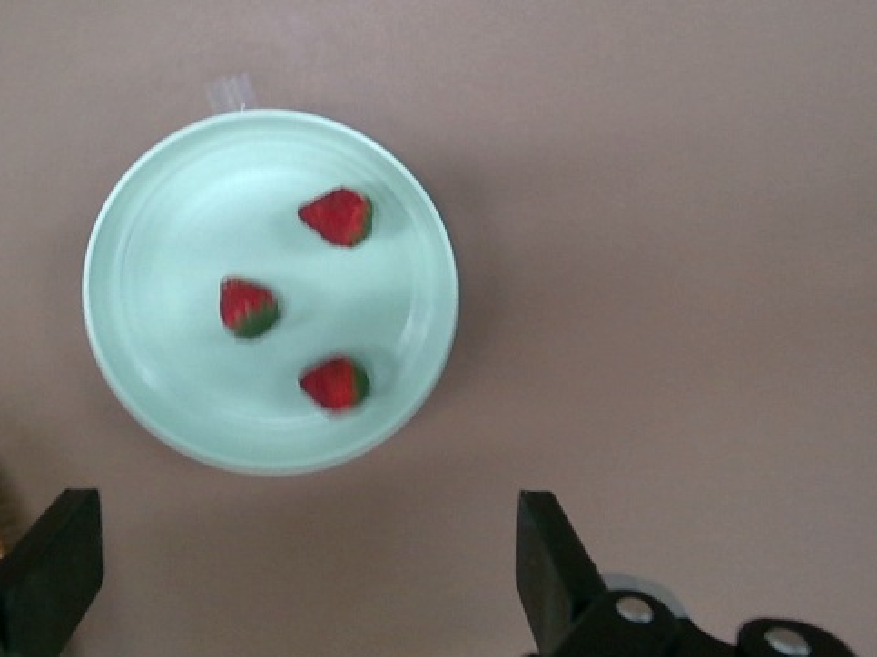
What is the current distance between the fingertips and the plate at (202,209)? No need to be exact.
25 centimetres.
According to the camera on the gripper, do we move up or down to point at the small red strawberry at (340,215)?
Up.
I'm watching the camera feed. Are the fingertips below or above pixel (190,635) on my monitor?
Above.
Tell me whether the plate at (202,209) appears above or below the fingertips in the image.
Above.
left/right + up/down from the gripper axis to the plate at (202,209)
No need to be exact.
7 centimetres to the left / 6 centimetres up.
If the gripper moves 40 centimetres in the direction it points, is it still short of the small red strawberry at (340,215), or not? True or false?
False.
